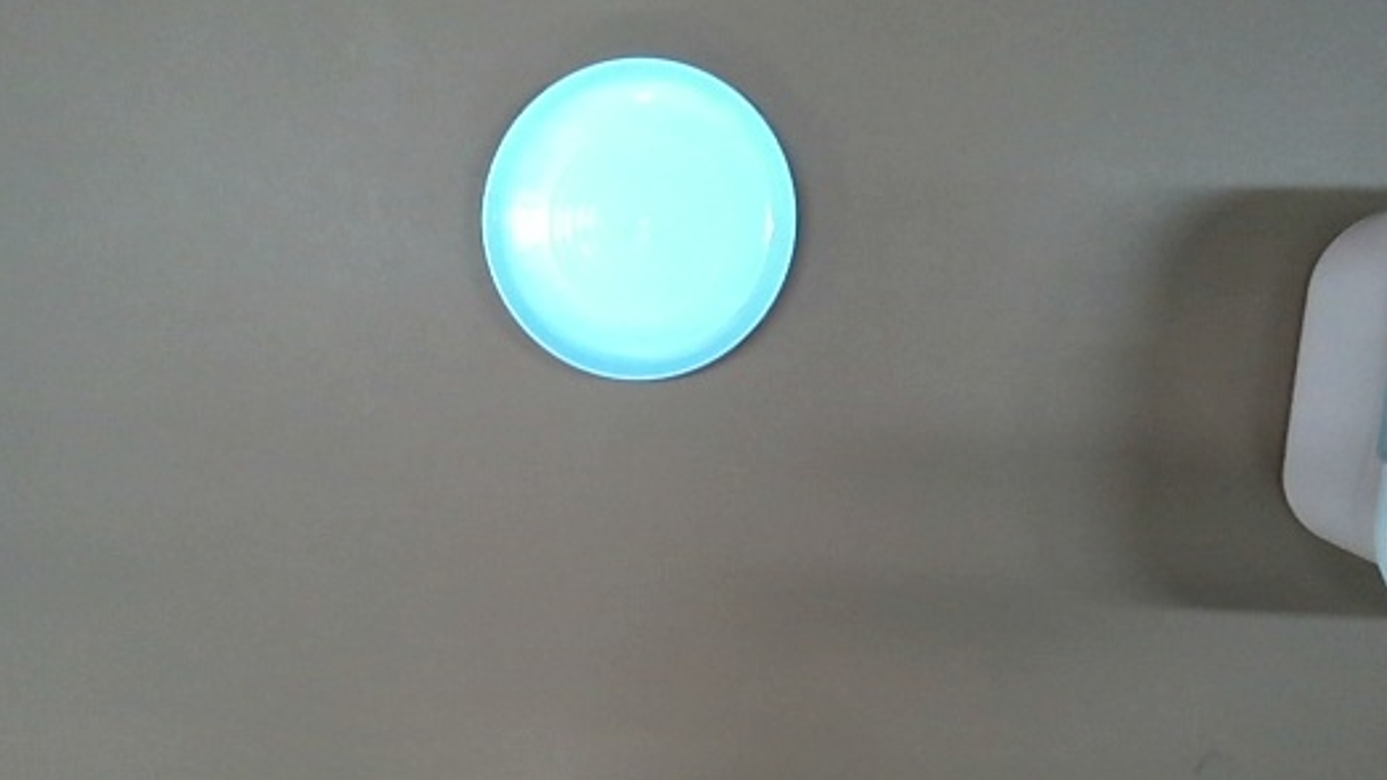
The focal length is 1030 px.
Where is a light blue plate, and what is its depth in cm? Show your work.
Location: (637, 208)
Edge pixels: (639, 59), (639, 378)
Size in pixels = 378 - 59 = 319 px
True size: about 18.5 cm
Depth = focal length * true size / size in pixels = 1030 * 18.5 / 319 = 59.7 cm
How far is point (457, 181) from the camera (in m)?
0.625
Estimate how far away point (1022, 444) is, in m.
0.637
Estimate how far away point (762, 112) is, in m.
0.610
